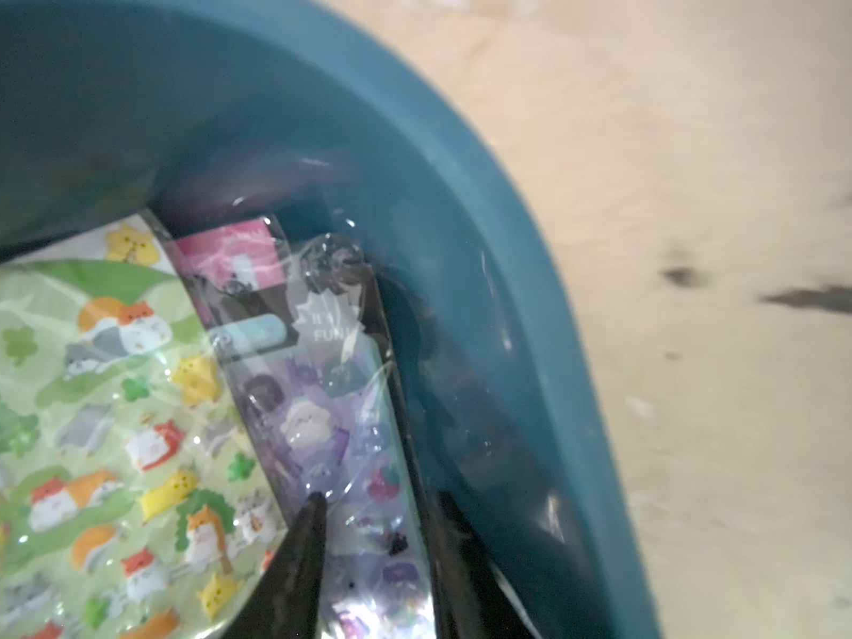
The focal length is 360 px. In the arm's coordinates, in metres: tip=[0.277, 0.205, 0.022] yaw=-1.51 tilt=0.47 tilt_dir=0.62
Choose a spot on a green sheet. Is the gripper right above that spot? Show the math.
Green sheet: pixel (39, 442)
Going straight down, the gripper lands at: (380, 522)
Offset right in the image ≈ -0.079 m
Offset up in the image ≈ 0.022 m
Image right, in the arm's axes = (cos(yaw), sin(yaw)) = (cos(-1.51), sin(-1.51)) = (0.061, -0.998)
Image up, in the arm's axes = (-sin(yaw), cos(yaw)) = (0.998, 0.061)
Move = offset right · image right + offset up · image up = -0.079 · (0.061, -0.998) + 0.022 · (0.998, 0.061) = (0.017, 0.080) m
Goal = tip + move = (0.277, 0.205) + (0.017, 0.080) = (0.294, 0.285) m
Distance to move = √(0.017² + 0.080²) = 0.082 m
Lined up (within 0.02 m)? 0.082 ≥ 0.02, so no
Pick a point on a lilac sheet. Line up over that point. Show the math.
Lilac sheet: pixel (333, 432)
Going straight down, the gripper lands at: (380, 522)
Offset right in the image ≈ -0.013 m
Offset up in the image ≈ 0.022 m
Image right, in the arm's axes = (cos(yaw), sin(yaw)) = (cos(-1.51), sin(-1.51)) = (0.061, -0.998)
Image up, in the arm's axes = (-sin(yaw), cos(yaw)) = (0.998, 0.061)
Move = offset right · image right + offset up · image up = -0.013 · (0.061, -0.998) + 0.022 · (0.998, 0.061) = (0.021, 0.014) m
Goal = tip + move = (0.277, 0.205) + (0.021, 0.014) = (0.298, 0.219) m
Distance to move = √(0.021² + 0.014²) = 0.025 m
Lined up to begin with (within 0.02 m)? 0.025 ≥ 0.02, so no
